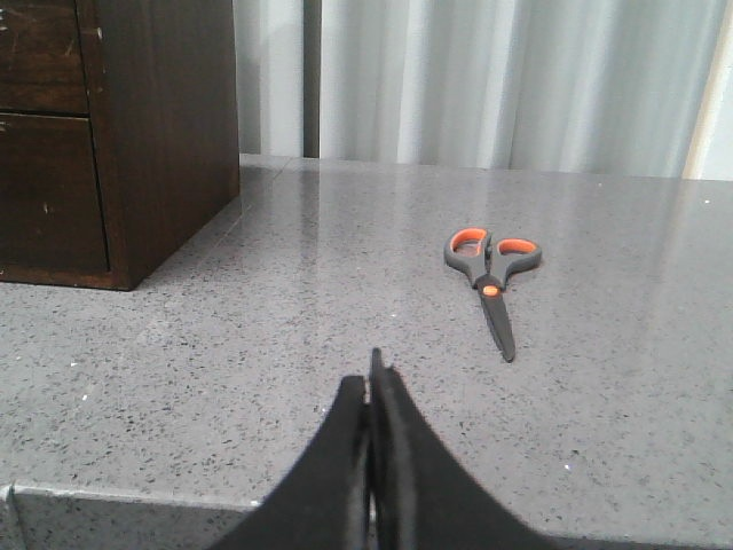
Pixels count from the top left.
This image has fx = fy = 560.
How far forward must the end effector still travel before its fingertips draw even with the drawer near 49,197?
A) 38.2 cm
B) 24.4 cm
Answer:
B
How far into the scene is the scissors near 470,251, counting from the camera?
A) 103.2 cm
B) 47.9 cm
C) 22.3 cm
Answer:
B
On which side, left or right, of the fingers is the scissors near 470,251?
A) right
B) left
Answer:
A
If you want to line up with the drawer near 49,197, is it a left or a right move?
A) right
B) left
Answer:
B
